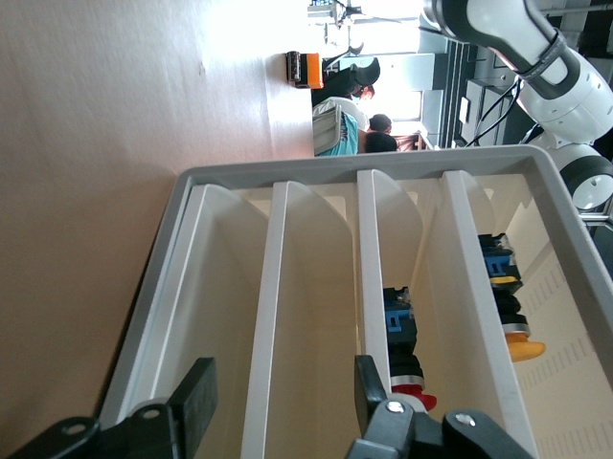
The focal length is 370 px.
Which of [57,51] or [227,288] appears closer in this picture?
[57,51]

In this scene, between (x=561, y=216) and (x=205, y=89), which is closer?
(x=561, y=216)

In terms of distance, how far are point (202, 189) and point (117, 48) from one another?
0.110 meters

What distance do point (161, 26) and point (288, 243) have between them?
190 mm

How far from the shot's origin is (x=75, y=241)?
0.623 ft

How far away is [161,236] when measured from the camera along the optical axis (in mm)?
267

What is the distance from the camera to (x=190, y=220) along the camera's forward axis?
0.917 ft

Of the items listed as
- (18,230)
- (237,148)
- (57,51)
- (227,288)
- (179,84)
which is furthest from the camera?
(237,148)

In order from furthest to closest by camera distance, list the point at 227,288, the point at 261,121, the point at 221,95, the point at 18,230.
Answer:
the point at 261,121 → the point at 221,95 → the point at 227,288 → the point at 18,230

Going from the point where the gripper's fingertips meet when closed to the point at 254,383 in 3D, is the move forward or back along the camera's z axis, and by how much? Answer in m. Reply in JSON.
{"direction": "forward", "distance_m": 0.043}

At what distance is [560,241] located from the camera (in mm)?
238

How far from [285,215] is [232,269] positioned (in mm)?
115

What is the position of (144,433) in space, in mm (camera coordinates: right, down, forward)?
(-46, 56, 102)

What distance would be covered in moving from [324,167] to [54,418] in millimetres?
223

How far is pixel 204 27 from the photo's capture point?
36.0 cm

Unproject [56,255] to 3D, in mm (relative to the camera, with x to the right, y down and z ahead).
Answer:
(-123, 11, 179)

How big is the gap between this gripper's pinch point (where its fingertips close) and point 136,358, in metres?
0.106

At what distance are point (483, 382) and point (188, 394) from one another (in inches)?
6.31

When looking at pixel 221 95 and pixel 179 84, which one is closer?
pixel 179 84

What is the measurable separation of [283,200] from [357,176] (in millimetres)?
59

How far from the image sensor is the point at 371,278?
8.99 inches

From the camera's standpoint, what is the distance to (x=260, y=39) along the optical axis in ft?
1.946

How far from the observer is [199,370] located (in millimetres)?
143

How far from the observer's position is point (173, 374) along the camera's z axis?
0.236 metres

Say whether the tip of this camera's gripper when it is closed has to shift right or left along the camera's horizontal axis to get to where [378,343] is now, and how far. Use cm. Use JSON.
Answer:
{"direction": "right", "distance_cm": 4.9}

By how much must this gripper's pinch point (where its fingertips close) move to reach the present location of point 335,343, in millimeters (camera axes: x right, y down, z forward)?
(48, 96, 367)

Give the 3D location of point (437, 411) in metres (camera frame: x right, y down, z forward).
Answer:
(0.090, 0.125, 0.259)
